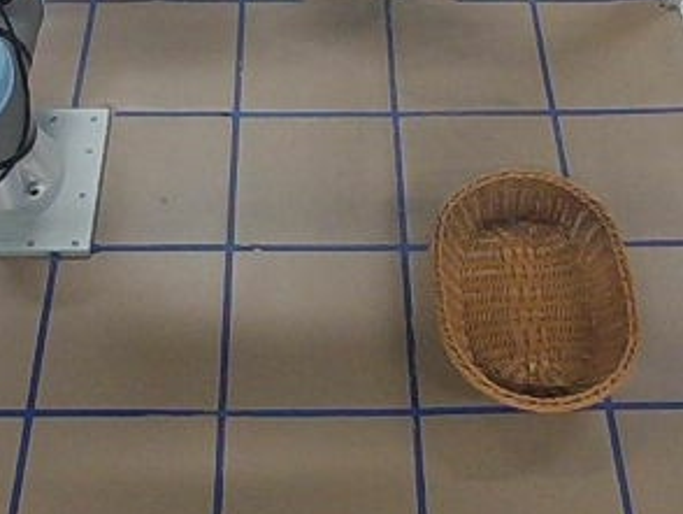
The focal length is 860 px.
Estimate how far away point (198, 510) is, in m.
1.003
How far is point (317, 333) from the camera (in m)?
1.118
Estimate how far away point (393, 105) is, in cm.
130.7
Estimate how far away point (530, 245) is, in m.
1.161
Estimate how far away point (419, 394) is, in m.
1.075
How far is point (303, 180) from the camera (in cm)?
123.9
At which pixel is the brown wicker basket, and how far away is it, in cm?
(537, 289), 112.2 cm
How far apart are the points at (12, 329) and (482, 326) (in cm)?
61.2
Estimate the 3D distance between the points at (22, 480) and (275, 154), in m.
0.570
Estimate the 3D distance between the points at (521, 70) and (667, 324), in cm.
46.7
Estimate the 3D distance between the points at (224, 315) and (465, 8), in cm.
67.7
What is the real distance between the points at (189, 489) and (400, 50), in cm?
76.5
